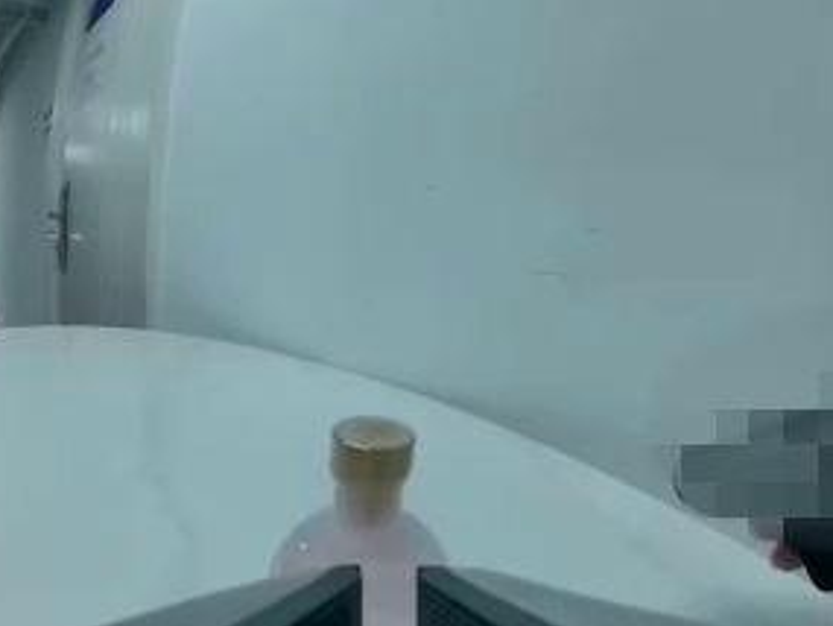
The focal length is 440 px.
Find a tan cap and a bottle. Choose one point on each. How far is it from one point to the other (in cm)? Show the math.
Tan cap: at (369, 451), depth ≈ 13.2 cm
Bottle: at (363, 530), depth ≈ 14.5 cm
Offset across the image ≈ 3.1 cm
Depth offset = 14.5 − 13.2 = 1.3 cm
Total distance = √(offset across the image² + depth offset²) = √(3.1² + 1.3²) = 3.4 cm
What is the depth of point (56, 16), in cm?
141.1
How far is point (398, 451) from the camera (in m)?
0.134
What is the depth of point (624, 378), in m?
0.395
